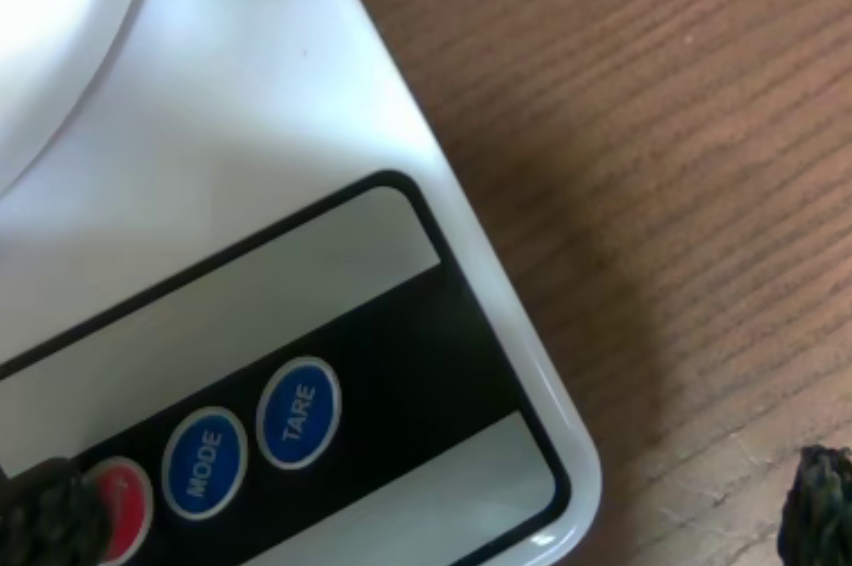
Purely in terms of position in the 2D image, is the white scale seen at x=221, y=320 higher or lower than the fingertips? higher
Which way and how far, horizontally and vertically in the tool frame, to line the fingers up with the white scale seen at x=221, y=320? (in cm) left by 2.9 cm and up by 2.1 cm
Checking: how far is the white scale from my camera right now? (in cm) 9.8 cm
